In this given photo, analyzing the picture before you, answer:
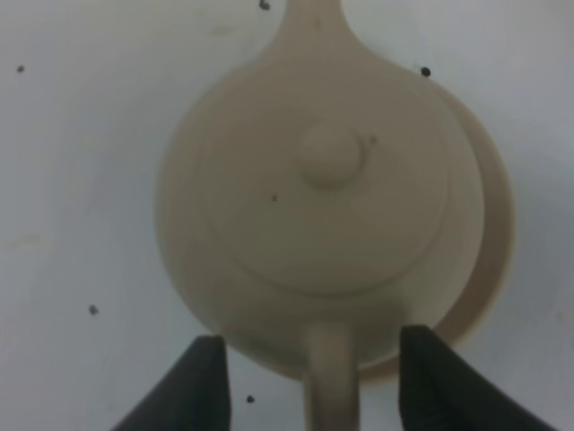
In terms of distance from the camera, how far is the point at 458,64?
0.667 ft

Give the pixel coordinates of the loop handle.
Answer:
(330, 382)

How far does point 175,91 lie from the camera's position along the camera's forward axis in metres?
0.208

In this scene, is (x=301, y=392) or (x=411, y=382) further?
(x=301, y=392)

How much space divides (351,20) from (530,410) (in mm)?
151

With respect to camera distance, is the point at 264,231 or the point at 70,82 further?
the point at 70,82

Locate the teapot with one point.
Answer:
(328,207)

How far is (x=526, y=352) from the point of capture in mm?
181

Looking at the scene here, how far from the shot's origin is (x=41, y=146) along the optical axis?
8.12 inches

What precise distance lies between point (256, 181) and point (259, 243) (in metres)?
0.020

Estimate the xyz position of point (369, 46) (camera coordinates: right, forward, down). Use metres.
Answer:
(0.030, 0.208, -0.064)

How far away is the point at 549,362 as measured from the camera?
0.180m

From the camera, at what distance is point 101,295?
19.3cm

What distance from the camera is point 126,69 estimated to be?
0.211 m

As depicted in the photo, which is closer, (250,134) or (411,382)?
(411,382)

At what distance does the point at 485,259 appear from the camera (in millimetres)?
185

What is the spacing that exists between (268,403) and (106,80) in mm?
133

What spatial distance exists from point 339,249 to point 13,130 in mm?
135

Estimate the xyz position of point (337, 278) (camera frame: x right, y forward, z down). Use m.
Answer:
(0.014, 0.156, 0.018)
